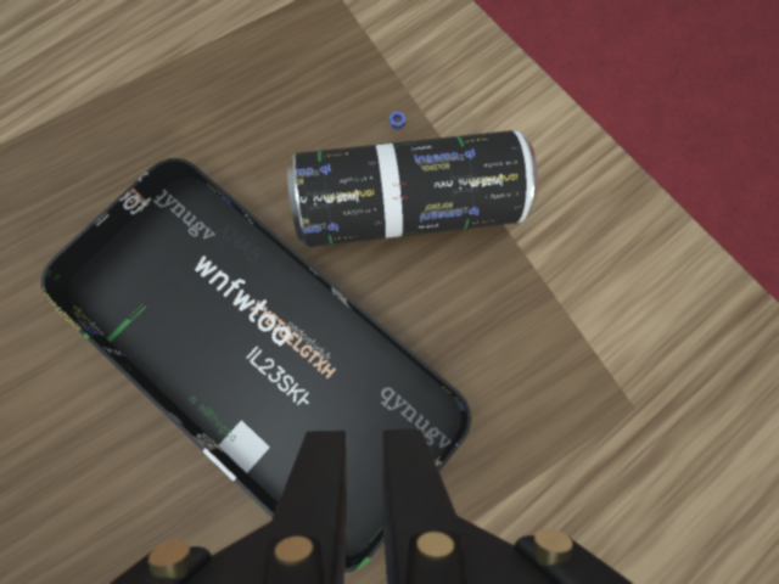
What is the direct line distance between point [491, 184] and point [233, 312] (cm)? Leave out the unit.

16.4

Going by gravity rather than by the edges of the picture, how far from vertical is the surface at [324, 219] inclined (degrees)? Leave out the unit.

40

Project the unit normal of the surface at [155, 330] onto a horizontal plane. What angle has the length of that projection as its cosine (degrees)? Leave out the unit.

90

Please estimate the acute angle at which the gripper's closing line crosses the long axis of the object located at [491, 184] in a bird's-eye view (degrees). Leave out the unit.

6

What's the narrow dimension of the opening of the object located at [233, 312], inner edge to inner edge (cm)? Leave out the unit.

10.6

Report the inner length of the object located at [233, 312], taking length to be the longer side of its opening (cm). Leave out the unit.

23.2

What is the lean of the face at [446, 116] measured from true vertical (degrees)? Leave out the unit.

90

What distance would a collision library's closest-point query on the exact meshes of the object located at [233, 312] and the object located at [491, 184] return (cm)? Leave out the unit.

0.6

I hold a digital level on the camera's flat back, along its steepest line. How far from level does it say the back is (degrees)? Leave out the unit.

14

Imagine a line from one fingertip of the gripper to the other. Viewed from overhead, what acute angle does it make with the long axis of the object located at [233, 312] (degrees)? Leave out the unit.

42

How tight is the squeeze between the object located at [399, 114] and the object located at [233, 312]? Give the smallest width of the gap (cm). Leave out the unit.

10.6

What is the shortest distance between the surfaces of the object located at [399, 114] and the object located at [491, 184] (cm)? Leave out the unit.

3.2

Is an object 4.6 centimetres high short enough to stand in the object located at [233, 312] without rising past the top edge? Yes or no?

no

